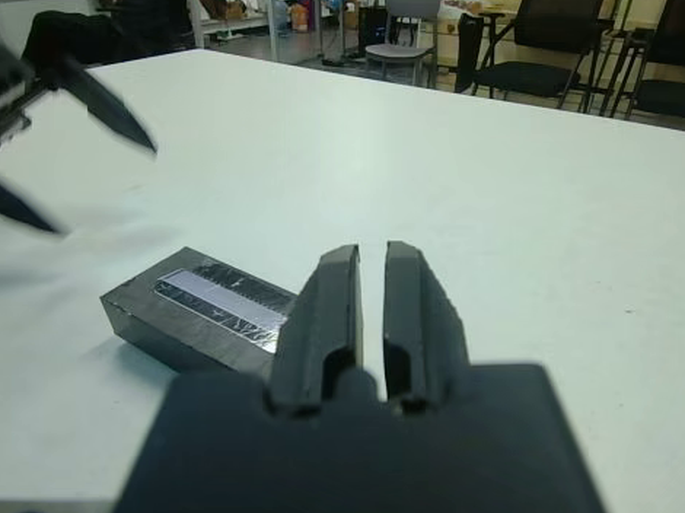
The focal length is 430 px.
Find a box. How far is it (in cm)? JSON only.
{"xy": [201, 315], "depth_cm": 21.3}
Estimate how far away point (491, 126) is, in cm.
53.9
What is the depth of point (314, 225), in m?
0.334
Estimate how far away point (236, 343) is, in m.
0.199
